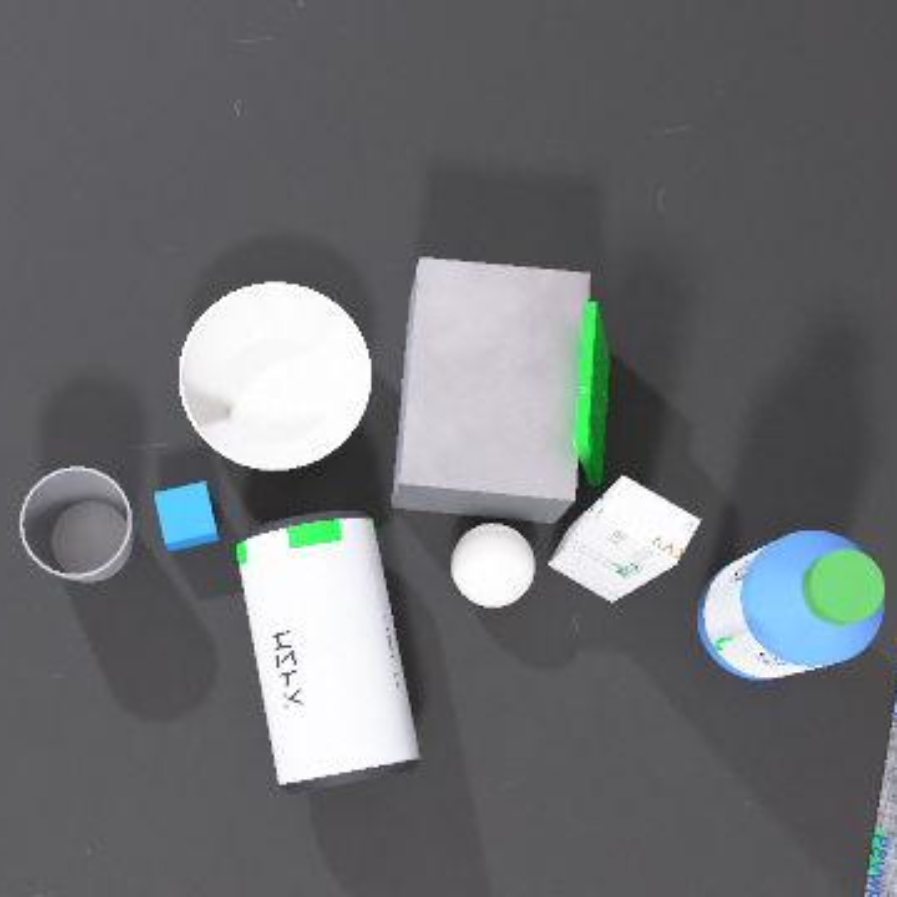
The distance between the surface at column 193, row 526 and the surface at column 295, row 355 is 0.11 metres.
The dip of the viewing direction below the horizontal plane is 77 degrees.
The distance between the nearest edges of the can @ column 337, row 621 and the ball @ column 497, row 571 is 0.03 metres.
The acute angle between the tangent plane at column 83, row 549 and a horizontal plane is 0 degrees.
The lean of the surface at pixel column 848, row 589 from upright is 90 degrees.
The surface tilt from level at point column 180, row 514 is 0 degrees.
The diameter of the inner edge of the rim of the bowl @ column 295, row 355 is 0.09 metres.
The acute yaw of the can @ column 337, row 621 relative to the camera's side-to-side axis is 78 degrees.
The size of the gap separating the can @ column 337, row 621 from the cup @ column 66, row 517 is 0.05 metres.
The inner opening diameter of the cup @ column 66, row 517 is 0.05 metres.
